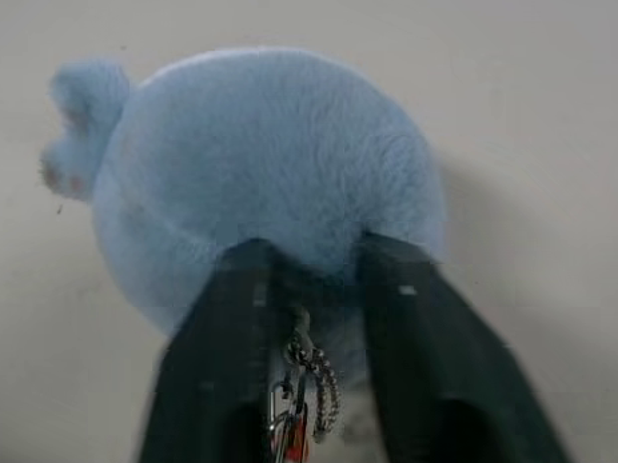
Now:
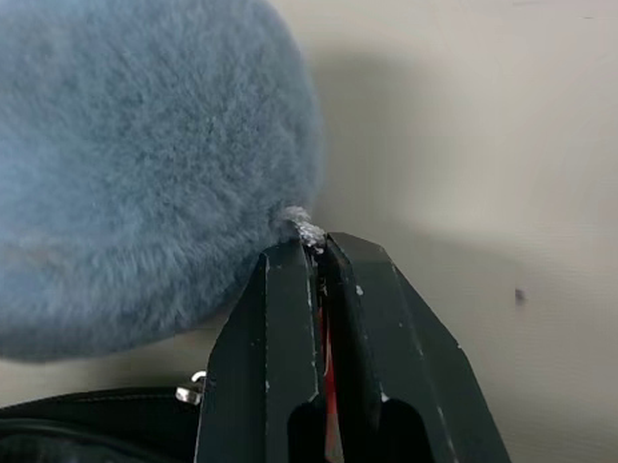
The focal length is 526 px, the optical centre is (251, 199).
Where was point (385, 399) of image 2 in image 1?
on the gripper
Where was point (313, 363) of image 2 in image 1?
on the gripper
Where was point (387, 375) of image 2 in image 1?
on the gripper
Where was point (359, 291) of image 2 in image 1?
on the gripper
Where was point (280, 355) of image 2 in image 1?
on the gripper
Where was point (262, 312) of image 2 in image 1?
on the gripper
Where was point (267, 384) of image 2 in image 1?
on the gripper
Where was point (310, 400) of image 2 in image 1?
on the gripper
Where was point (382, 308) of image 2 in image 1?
on the gripper
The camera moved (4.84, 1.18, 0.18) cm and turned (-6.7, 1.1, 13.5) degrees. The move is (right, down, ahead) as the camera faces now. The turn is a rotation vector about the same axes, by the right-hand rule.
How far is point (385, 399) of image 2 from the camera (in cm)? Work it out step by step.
Same point in image 1: it moves with the camera, so can't triangulate
Depth by eye ~ 5.9 cm
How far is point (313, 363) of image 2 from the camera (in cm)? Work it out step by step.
Same point in image 1: it moves with the camera, so can't triangulate
Depth by eye ~ 6.3 cm
